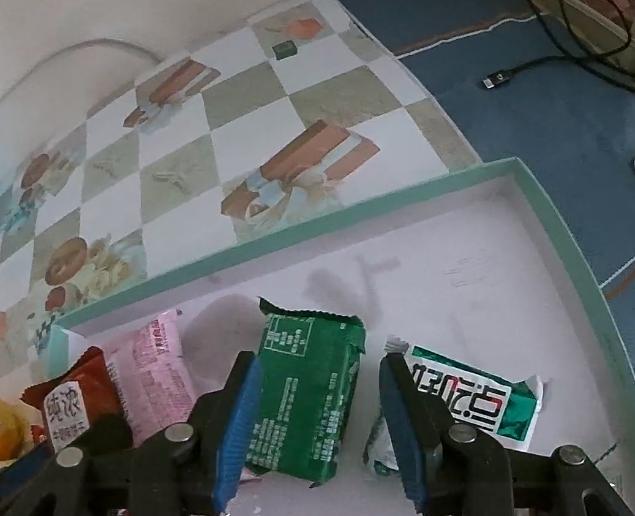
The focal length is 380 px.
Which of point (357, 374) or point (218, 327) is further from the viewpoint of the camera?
point (218, 327)

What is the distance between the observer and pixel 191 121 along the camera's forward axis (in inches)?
11.24

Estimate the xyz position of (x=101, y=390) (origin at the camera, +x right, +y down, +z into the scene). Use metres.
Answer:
(-0.103, 0.063, 0.150)

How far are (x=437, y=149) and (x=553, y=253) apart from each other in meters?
0.10

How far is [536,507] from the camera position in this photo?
0.06 meters

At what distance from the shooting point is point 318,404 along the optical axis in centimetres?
14.5

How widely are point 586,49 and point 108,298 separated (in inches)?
16.39

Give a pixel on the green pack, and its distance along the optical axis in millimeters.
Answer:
(310,407), 146 millimeters

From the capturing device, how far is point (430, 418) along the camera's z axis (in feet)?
0.26

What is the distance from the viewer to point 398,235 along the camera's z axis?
0.20 metres

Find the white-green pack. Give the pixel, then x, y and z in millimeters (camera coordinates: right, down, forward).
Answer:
(475, 401), at (61, 55, 129)

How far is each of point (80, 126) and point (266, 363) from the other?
0.35m

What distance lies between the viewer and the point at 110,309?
0.647 ft

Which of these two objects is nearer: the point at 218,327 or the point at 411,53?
the point at 218,327

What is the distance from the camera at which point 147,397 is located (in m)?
0.15

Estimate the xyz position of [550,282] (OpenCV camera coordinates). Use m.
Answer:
(0.119, 0.012, 0.166)

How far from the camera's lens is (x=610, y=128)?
0.644 ft

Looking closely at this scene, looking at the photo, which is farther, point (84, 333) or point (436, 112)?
point (436, 112)

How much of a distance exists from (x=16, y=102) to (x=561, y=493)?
51.2 cm
